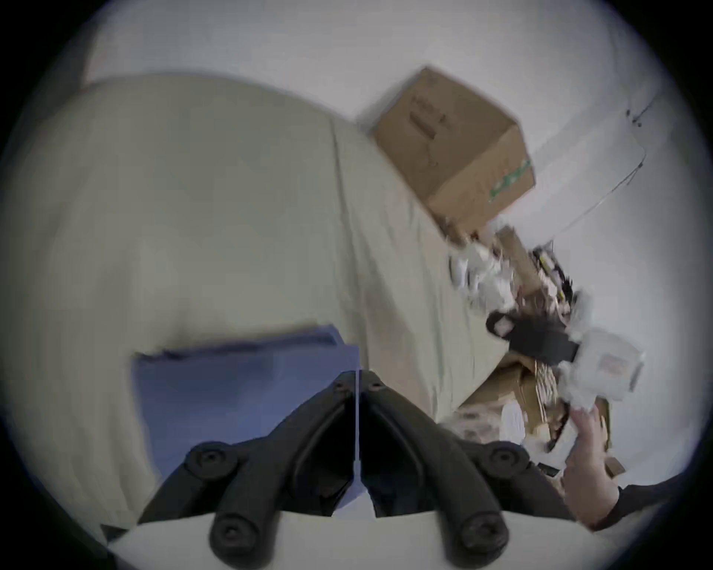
1. depth of pixel (471,265)
(Unit: centimetres)
76.6
2. From the camera, how far is pixel (290,161)? (Unit: centimetres)
39.1
3. Determine whether pixel (242,340) is positioned at a distance of less than 48 centimetres from the camera. Write 1 for yes and 0 for no.
1
4. Please compute the straight-line distance between pixel (471,265) and pixel (290,161). (Unit: centimetres)
73.4
5. How far from pixel (256,338) is pixel (280,197)? (Unit: centimetres)
24.1
6. Need depth of pixel (351,340) from the camera. (Unit: centimetres)
28.6
7. depth from camera for pixel (256,338)
(Unit: centimetres)
21.1
